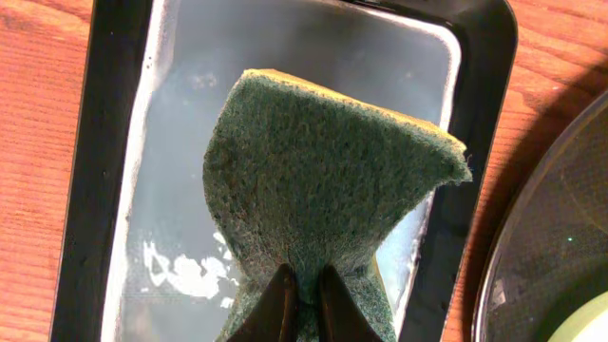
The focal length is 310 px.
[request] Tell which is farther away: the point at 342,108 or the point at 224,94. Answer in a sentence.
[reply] Between the point at 224,94 and the point at 342,108, the one that lies farther from the camera is the point at 224,94.
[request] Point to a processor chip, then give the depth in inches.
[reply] I don't see a processor chip.
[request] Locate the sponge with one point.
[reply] 323,180
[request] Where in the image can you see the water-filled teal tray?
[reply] This photo doesn't show any water-filled teal tray.
